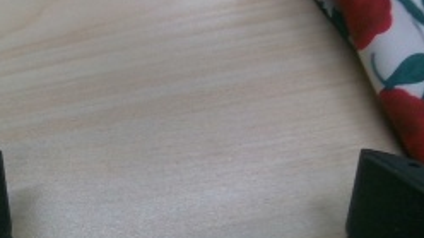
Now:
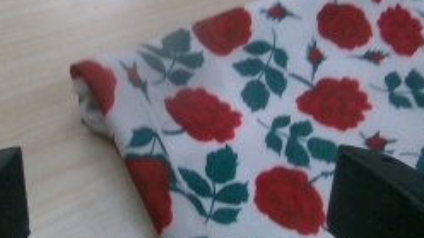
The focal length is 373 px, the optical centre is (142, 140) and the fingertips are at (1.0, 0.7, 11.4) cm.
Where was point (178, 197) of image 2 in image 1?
[398, 6]
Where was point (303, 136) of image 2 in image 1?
out of view
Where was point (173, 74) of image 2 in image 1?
out of view
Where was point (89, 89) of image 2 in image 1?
out of view
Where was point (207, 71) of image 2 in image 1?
out of view
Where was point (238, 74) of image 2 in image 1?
out of view
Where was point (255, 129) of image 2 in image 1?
out of view
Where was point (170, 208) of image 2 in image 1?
[389, 11]
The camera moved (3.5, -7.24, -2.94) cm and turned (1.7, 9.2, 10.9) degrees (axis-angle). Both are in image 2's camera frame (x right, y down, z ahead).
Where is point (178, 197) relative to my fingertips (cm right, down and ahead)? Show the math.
Match in image 1: (398, 6)
Lens distortion: small
Corrected for the turn = (398, 6) rotated by (-1.7, -9.2, -10.9) degrees = (291, -7)
Parallax in y = -7 - 197 = -204 px
Pixels from centre = -7 - 140 = -147 px
Depth = (focal length * move down - pixels from centre * move ahead) / parallax = (373 * (-7.24) - (-147) * (-2.94)) / (-204) = (-2700.52 - 432.18) / (-204) = -3132.7 / (-204) = 15.4 cm
Right of the camera = (x - centre x) * depth / focal length = (178 - 142) * 15.4 / 373 = 1.5 cm
Down from the camera = (y - centre y) * depth / focal length = (197 - 140) * 15.4 / 373 = 2.4 cm
Offset = (right, down, depth) - fingertips = (1.5, 2.4, 15.4) - (1.0, 0.7, 11.4) = (0.5, 1.7, 4.0) cm
Would the fingertips close on that exact spot? no
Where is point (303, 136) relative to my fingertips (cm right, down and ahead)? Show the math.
Match in image 1: out of view, so can't triangulate
Estimated depth ≈ 18.2 cm
Right of the camera = (x - centre x) * depth / focal length = (303 - 142) * 18.2 / 373 = 7.9 cm
Down from the camera = (y - centre y) * depth / focal length = (136 - 140) * 18.2 / 373 = -0.2 cm
Offset = (right, down, depth) - fingertips = (7.9, -0.2, 18.2) - (1.0, 0.7, 11.4) = (6.9, -0.9, 6.8) cm
Would the fingertips close on that exact spot? no
